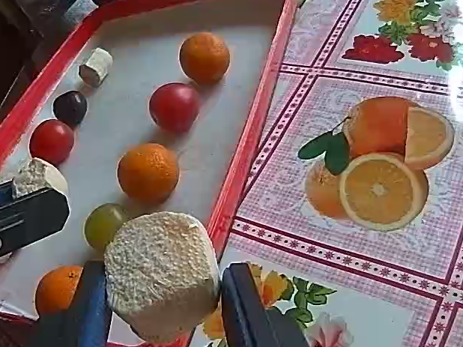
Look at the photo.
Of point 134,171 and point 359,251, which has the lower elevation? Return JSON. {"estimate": "point 359,251"}
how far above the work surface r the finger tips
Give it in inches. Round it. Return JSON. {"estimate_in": 3}
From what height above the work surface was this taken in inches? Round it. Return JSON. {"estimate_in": 7}
